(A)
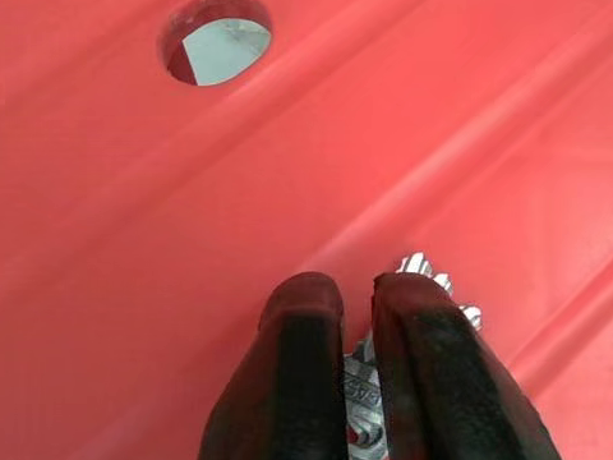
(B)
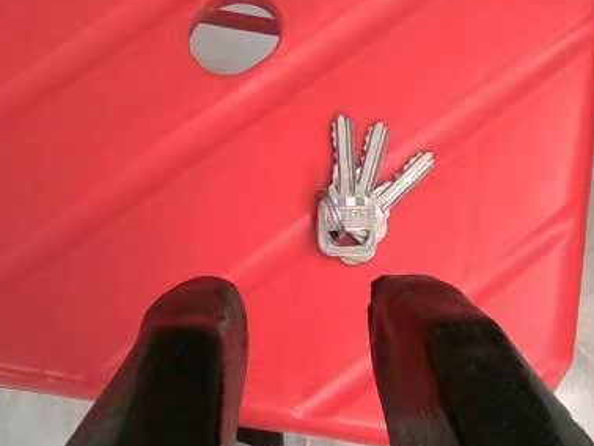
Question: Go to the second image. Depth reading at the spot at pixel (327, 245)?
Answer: 20.9 cm

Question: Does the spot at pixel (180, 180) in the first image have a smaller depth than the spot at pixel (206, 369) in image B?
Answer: no

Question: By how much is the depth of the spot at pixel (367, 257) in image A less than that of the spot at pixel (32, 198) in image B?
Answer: 9.3 cm

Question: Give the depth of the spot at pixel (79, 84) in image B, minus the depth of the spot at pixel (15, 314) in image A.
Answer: 10.7 cm

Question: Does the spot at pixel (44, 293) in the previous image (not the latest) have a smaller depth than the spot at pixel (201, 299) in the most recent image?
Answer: no

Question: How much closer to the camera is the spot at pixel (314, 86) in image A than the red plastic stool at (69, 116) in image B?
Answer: 9.2 cm

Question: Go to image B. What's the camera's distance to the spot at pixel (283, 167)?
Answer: 21.6 cm

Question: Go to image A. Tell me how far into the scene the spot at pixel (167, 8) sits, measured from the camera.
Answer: 13.1 cm

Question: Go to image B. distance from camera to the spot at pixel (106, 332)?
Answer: 20.6 cm

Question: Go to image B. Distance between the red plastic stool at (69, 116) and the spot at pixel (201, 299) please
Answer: 15.2 cm

